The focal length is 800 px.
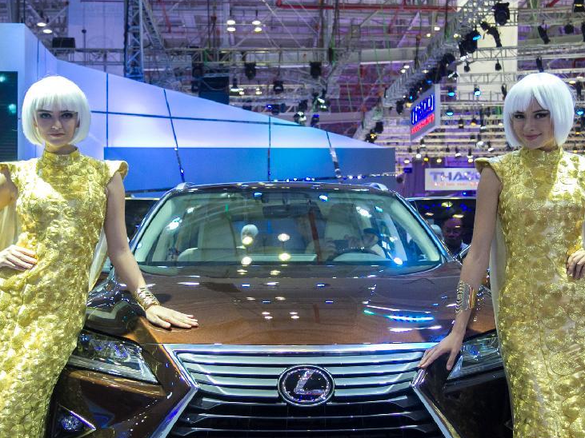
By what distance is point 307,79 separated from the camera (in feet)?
75.0

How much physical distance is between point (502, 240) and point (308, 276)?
76 centimetres

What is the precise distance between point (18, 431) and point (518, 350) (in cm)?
150

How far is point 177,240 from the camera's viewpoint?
3.59 metres

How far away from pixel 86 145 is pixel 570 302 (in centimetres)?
1005

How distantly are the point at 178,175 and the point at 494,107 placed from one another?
17.1 meters

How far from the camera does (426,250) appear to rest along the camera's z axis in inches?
140

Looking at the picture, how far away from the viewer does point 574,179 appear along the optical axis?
2456mm

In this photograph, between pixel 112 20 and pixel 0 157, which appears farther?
pixel 112 20

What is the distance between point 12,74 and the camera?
10.7 meters

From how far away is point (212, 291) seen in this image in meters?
2.74

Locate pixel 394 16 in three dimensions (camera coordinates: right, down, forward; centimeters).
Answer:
(262, -523, 2066)

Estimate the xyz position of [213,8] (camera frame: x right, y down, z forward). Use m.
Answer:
(-1.96, -5.22, 19.86)

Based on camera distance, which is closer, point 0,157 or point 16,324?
point 16,324

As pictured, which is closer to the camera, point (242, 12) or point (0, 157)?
point (0, 157)

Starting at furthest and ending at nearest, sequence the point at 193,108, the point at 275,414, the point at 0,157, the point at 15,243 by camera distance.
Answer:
the point at 193,108 → the point at 0,157 → the point at 15,243 → the point at 275,414

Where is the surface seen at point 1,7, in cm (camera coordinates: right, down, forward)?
(-729, -529, 2006)

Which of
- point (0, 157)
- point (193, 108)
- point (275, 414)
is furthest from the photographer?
point (193, 108)

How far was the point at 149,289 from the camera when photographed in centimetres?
279

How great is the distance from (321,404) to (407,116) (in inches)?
1047

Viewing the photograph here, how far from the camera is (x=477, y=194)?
2.55 m

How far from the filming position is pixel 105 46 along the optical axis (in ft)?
64.5

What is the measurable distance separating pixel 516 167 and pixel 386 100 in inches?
893
